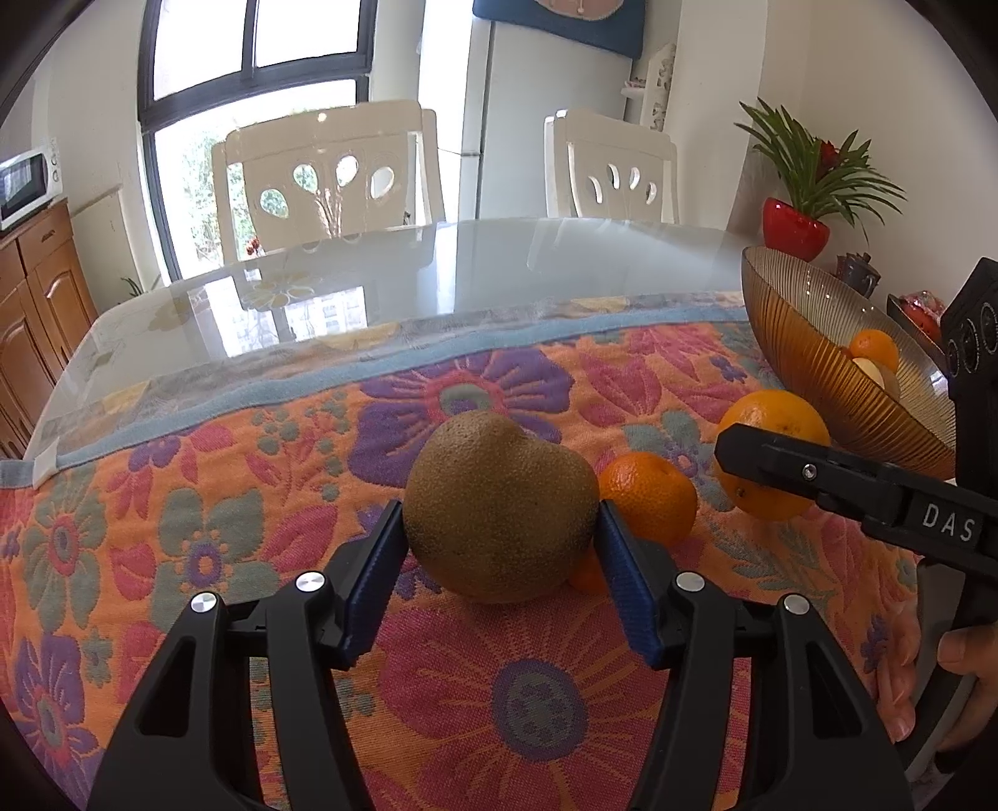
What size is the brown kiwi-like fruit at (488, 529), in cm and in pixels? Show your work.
Actual size ≈ 5.3 cm
Opposite edges: (456, 594), (537, 436)
Apparent size = √((537 - 456)² + (594 - 436)²) = 178 px
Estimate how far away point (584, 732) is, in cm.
9.1
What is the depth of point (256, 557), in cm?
12.1
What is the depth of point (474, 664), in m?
0.107
